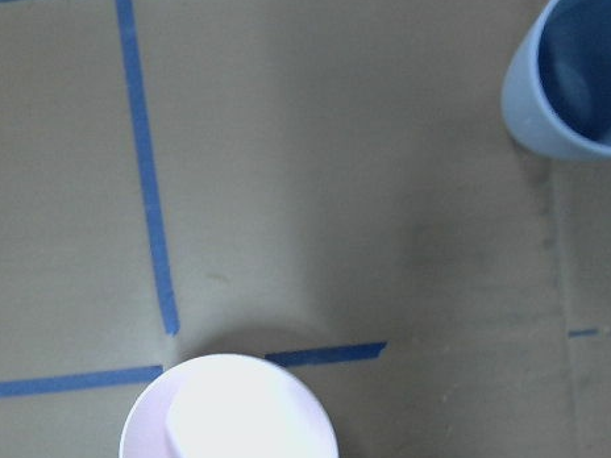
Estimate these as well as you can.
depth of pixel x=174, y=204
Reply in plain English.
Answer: That's 14.5in.
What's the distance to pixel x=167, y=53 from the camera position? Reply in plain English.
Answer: 14.4in, roughly.
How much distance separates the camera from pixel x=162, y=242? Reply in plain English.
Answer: Estimated at 14.6in.
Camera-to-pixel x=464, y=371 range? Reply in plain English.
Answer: It's roughly 14.0in from the lens.
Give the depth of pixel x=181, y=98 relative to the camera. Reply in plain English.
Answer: I'd say 14.4in.
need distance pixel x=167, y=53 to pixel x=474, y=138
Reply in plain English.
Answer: That's roughly 7.3in.
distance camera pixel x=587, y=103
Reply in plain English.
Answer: 13.4in or so.
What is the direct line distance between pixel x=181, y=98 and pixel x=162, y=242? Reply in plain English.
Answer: 3.4in or so.
